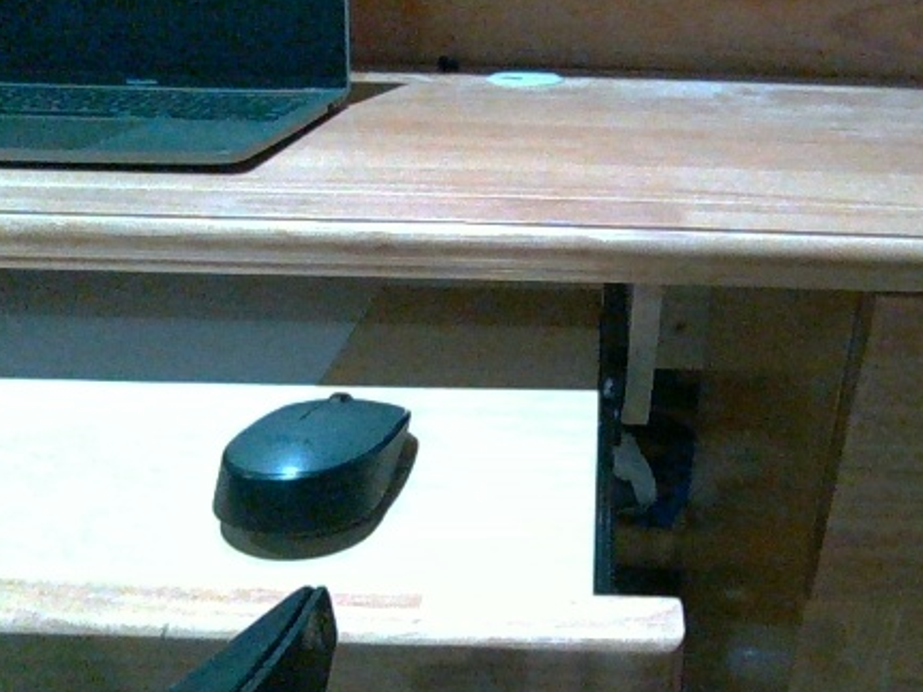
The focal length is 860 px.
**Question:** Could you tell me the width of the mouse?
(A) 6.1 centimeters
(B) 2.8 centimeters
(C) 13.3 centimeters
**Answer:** A

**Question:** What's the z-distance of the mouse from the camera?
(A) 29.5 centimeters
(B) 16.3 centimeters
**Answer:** A

